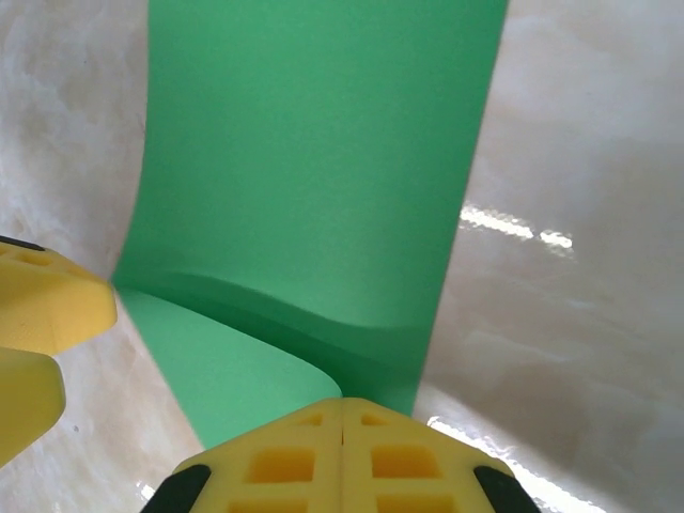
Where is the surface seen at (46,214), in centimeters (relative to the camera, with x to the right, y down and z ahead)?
(-14.3, -2.3, 20.1)

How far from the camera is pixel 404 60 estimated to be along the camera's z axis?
0.099 m

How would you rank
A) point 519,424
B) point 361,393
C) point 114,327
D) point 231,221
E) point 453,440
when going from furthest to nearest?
point 114,327 → point 231,221 → point 361,393 → point 519,424 → point 453,440

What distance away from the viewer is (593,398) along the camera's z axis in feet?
0.282

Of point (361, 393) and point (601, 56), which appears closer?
point (601, 56)

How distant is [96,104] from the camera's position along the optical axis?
16.9 cm

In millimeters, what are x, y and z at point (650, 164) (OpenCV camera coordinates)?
(57, -18, 77)

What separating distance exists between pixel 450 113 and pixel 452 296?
1.65 inches

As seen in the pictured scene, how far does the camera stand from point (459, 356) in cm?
10.0

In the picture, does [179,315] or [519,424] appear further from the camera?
[179,315]

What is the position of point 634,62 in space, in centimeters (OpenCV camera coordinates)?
(5.4, -3.7, 7.7)

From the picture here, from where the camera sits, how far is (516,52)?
0.087 meters

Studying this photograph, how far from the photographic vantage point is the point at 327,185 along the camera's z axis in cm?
11.5

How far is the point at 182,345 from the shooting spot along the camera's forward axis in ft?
0.509

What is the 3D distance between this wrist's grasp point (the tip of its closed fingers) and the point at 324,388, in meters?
0.029

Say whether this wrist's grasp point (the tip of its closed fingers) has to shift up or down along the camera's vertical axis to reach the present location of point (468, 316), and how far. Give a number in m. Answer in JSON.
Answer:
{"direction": "up", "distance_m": 0.022}

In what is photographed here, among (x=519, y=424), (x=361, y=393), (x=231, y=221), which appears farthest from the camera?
(x=231, y=221)

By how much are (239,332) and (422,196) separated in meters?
0.076

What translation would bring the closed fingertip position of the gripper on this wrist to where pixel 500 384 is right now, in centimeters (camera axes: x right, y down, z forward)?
(3.6, -0.7, 0.2)

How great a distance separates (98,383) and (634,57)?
0.727 ft

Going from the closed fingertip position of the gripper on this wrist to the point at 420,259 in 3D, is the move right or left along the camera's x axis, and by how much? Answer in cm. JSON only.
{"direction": "right", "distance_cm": 1.8}

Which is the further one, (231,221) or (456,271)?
(231,221)

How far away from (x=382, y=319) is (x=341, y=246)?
2.2 cm

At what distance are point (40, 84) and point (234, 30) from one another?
125 mm

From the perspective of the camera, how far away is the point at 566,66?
0.082 metres

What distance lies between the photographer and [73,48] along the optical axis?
17.4 cm

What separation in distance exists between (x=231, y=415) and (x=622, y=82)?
142mm
